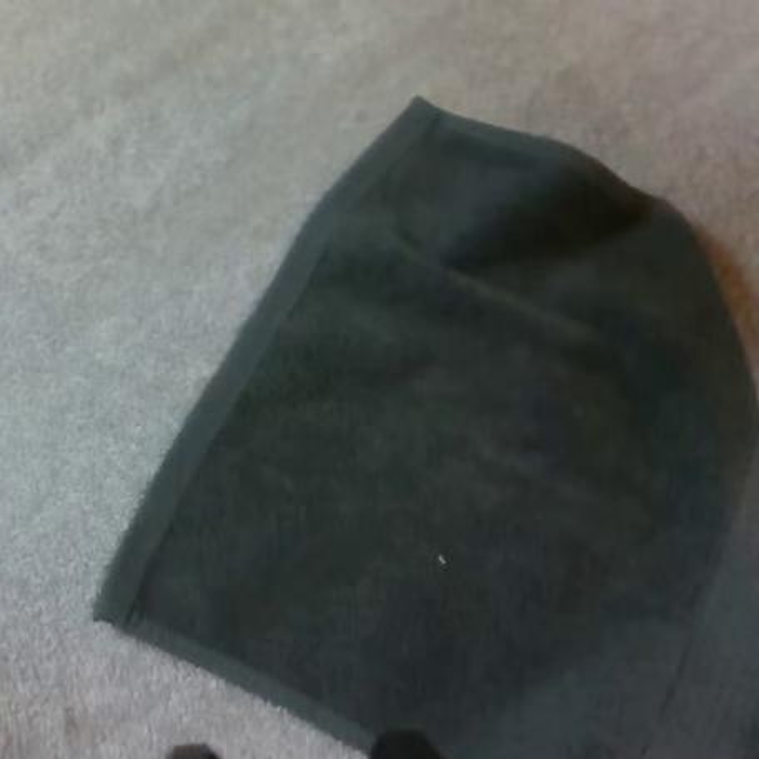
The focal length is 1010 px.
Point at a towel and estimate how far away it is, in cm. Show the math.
Pixel: (476, 451)
Opposite edges: (240, 335), (715, 572)
Apparent size = √((715 - 240)² + (572 - 335)²) = 531 px
Actual size ≈ 18.8 cm
Distance from the camera = focal length × actual size / apparent size = 1010 × 18.8 / 531 = 35.8 cm
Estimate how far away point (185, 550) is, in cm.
34.6
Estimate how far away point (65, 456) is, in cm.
34.9
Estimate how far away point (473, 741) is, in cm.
33.2
